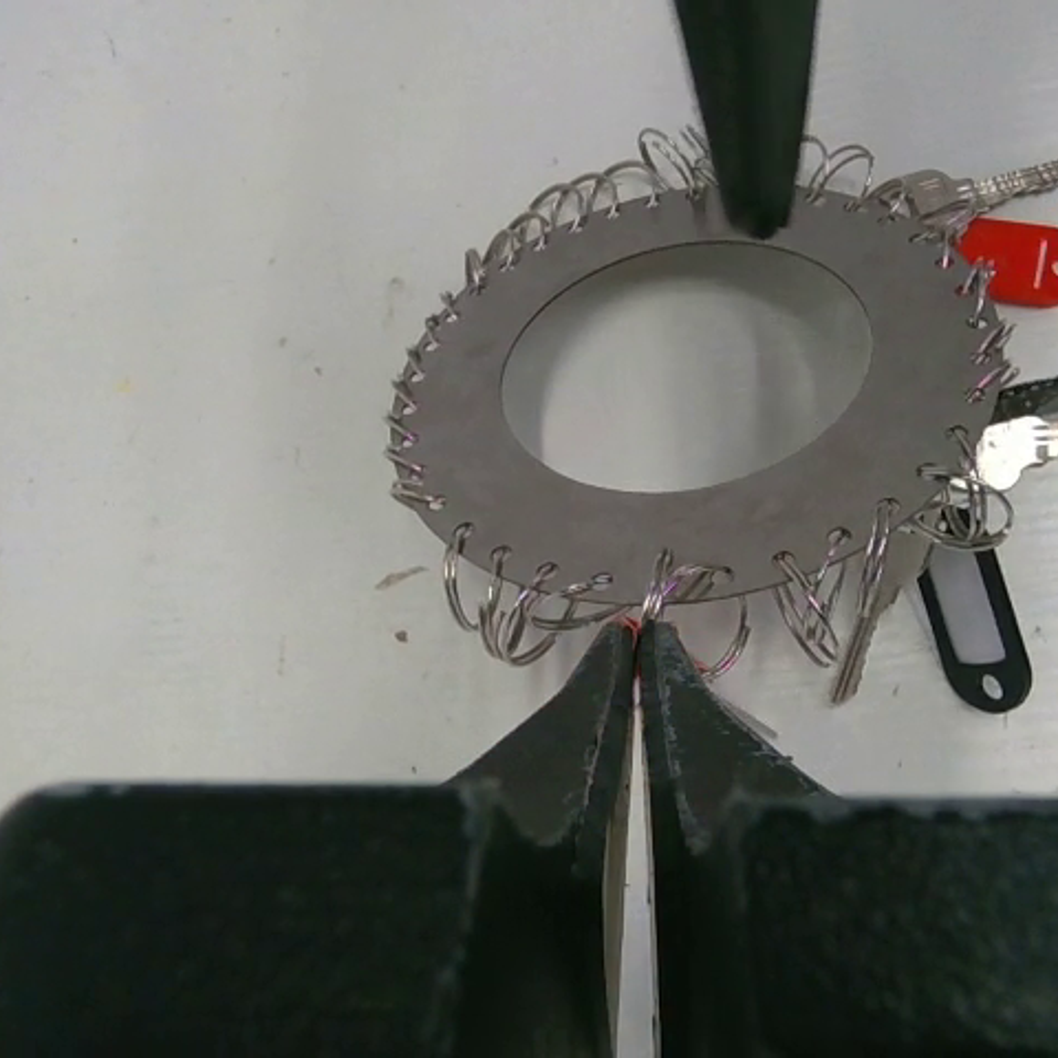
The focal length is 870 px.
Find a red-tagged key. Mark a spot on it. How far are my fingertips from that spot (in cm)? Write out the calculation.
Where the fingertips would meet: pixel (642, 642), depth ≈ 14.9 cm
Red-tagged key: pixel (1030, 254), depth ≈ 21.6 cm
Ahead = object depth - fingertip depth = 21.6 - 14.9 = 6.7 cm
Right of the fingertips ≈ 9.8 cm
Down from the fingertips ≈ -8.9 cm
Total distance = √(ahead² + right² + down²) = √(6.7² + 9.8² + (-8.9)²) = 14.8 cm
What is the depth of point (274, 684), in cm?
23.9
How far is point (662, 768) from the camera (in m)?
0.086
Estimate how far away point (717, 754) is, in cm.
8.9
